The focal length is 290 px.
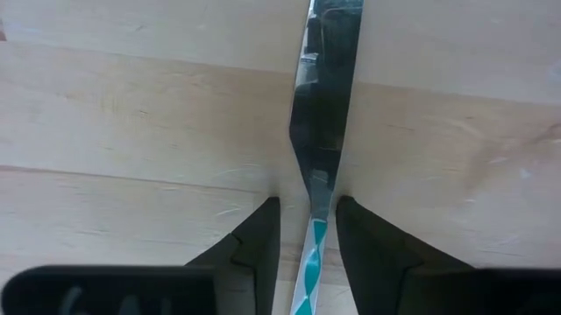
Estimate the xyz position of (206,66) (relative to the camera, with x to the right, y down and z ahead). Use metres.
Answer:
(-0.021, -0.026, 0.080)

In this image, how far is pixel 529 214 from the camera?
105 millimetres

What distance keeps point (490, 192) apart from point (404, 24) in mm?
68

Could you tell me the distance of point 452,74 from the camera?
8.4cm

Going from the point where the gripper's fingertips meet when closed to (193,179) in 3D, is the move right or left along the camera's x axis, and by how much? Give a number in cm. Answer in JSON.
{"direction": "left", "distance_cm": 4.0}

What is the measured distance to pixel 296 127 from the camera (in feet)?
0.29

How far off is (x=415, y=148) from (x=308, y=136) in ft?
0.12

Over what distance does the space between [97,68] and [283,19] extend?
0.177ft

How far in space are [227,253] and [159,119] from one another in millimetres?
47

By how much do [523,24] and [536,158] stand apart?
1.79 inches

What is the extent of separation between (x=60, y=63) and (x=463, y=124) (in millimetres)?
122

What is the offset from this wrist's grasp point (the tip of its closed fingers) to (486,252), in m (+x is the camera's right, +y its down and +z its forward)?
(0.070, 0.018, 0.002)

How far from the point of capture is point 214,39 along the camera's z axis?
0.08 meters

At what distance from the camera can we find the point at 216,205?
98mm

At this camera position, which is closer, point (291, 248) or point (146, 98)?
point (146, 98)

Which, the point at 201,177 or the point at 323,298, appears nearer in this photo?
the point at 201,177

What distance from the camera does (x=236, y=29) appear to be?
0.252 ft

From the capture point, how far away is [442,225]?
0.10 metres

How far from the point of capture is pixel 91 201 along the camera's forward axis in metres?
0.10

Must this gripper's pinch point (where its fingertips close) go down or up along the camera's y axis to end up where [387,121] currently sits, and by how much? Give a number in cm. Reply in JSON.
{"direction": "up", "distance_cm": 3.0}

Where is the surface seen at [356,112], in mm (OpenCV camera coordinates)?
(23, -14, 87)

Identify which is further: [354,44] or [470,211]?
[470,211]

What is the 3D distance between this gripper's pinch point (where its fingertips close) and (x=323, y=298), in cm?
4.1

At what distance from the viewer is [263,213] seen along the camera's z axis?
0.289 ft

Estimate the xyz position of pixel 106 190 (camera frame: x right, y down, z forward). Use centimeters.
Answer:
(-5.9, 1.0, 9.4)
